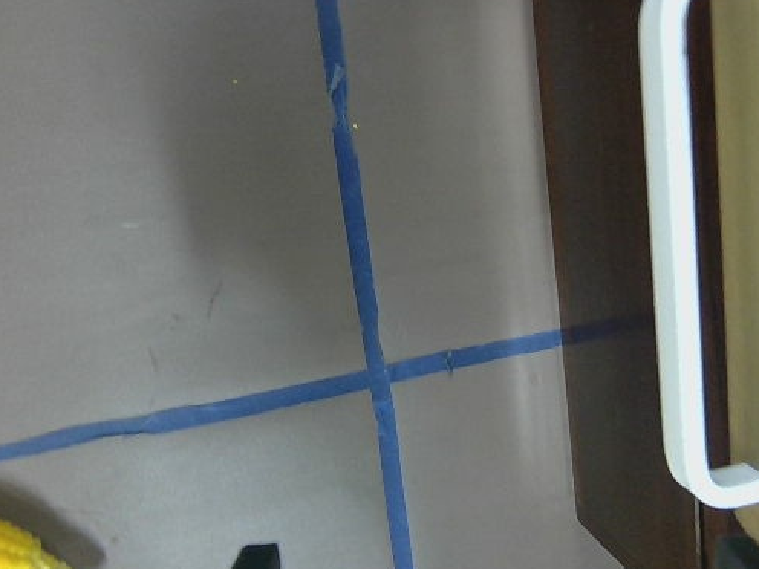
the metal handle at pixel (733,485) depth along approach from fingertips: 6.8 cm.
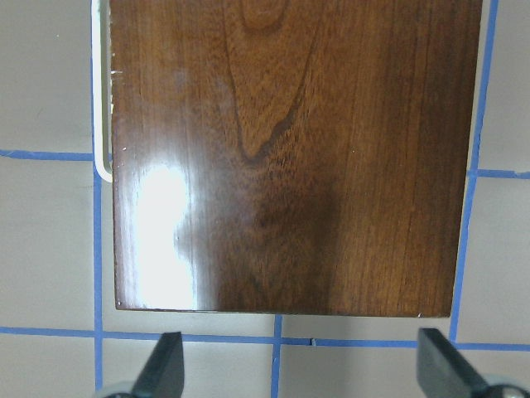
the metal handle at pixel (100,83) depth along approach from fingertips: 17.9 cm.
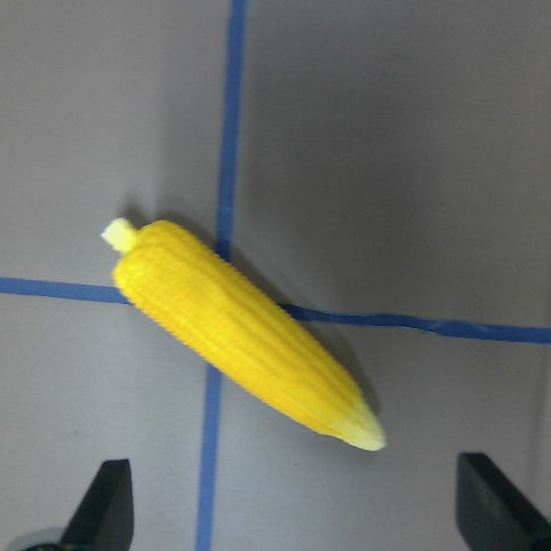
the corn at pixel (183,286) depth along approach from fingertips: 12.5 cm.
